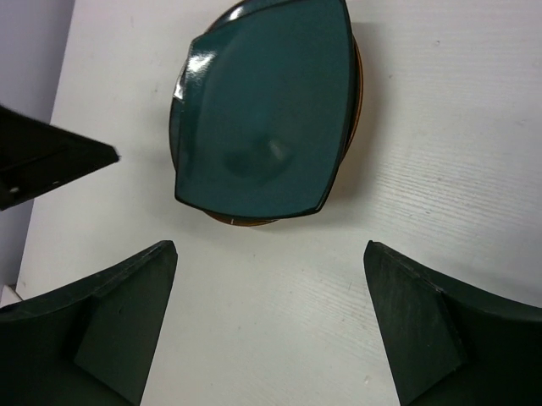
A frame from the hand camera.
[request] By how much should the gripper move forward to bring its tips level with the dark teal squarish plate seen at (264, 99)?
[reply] About 173 mm.
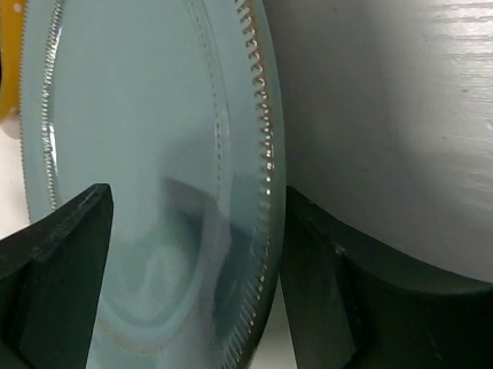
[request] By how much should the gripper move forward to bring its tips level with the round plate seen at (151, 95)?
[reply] About 45 mm.
